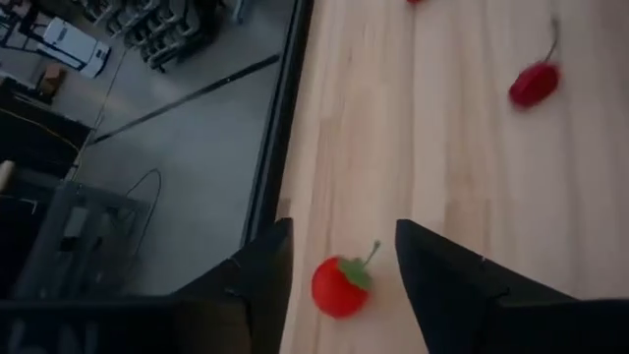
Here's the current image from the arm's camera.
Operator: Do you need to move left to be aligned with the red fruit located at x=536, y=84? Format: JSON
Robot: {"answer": false}
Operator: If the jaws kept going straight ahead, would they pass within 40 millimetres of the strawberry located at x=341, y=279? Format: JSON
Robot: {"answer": false}
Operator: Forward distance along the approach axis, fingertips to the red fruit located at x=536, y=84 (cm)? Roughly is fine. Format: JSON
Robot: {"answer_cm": 10}
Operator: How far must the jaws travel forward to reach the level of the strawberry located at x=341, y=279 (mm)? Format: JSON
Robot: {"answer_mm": 74}
